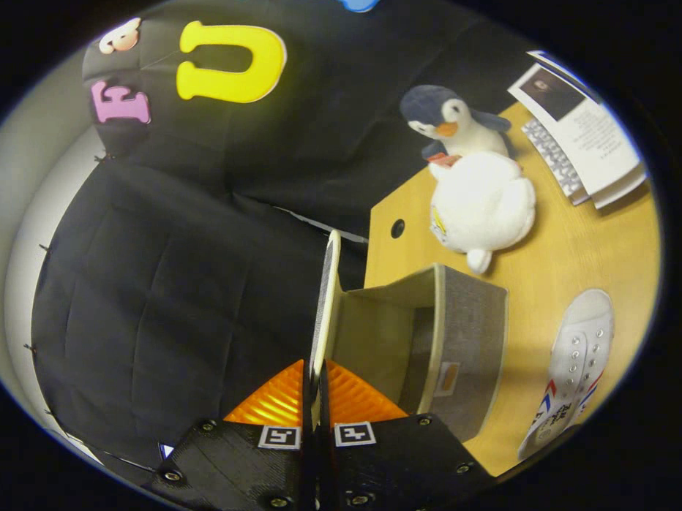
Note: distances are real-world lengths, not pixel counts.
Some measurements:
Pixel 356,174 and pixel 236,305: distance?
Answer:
The distance separating pixel 356,174 and pixel 236,305 is roughly 0.713m.
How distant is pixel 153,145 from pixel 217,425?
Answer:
The segment joining pixel 217,425 and pixel 153,145 has a length of 1.148m.
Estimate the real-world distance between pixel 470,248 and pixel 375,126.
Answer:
Measured in 3D, the distance from pixel 470,248 to pixel 375,126 is 0.429m.
